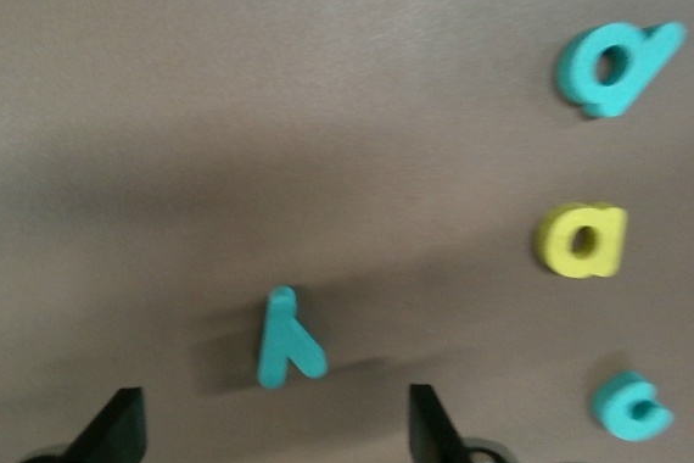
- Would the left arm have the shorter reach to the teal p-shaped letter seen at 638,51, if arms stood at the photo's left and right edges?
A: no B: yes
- A
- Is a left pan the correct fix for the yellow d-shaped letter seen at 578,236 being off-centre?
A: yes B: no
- B
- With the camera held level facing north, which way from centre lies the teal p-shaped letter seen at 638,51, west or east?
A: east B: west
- A
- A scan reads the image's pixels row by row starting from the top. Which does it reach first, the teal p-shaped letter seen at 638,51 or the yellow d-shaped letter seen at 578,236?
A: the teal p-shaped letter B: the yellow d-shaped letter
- A
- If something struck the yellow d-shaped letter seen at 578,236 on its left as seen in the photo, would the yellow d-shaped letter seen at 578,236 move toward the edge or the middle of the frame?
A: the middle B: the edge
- B
